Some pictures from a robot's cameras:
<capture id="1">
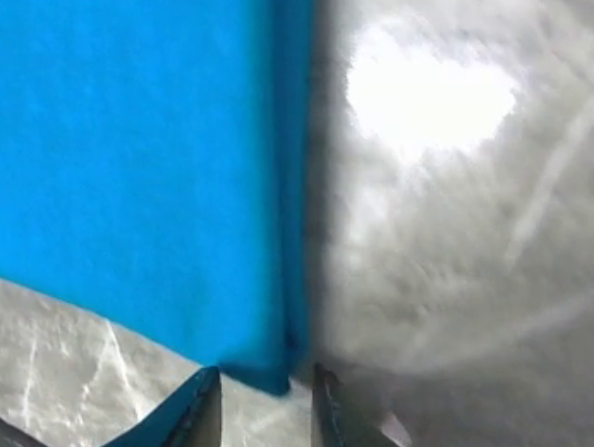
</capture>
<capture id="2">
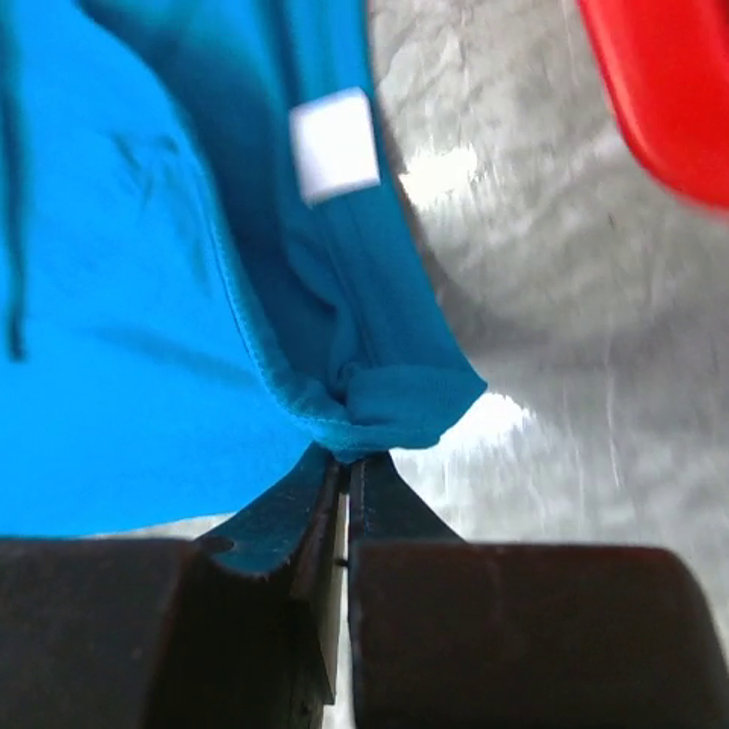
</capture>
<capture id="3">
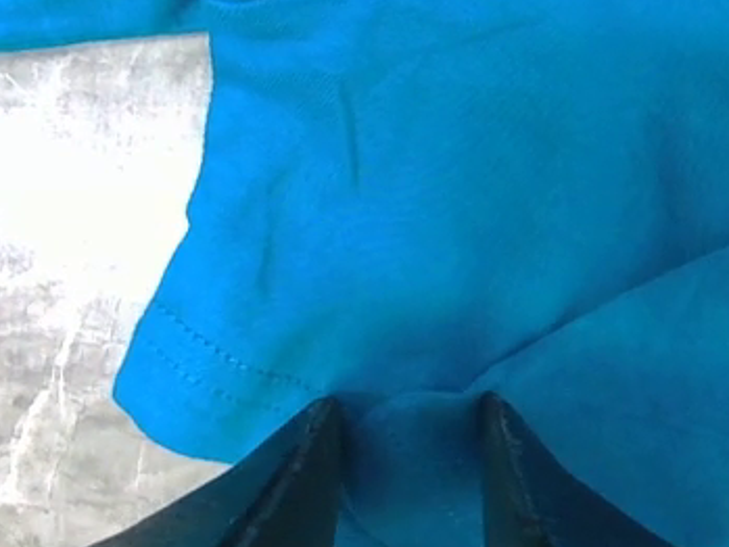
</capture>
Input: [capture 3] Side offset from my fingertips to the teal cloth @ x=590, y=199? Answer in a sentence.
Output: The side offset from the fingertips to the teal cloth @ x=590, y=199 works out to 3.0 cm to the right.
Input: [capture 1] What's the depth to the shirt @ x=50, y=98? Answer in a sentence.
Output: The range from the camera to the shirt @ x=50, y=98 is 14.0 cm.
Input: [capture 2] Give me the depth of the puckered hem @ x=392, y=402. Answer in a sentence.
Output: Measured from the camera, the puckered hem @ x=392, y=402 is 15.4 cm away.
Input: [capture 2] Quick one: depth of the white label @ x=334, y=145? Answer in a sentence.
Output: Relative to the camera, the white label @ x=334, y=145 sits at a depth of 16.6 cm.
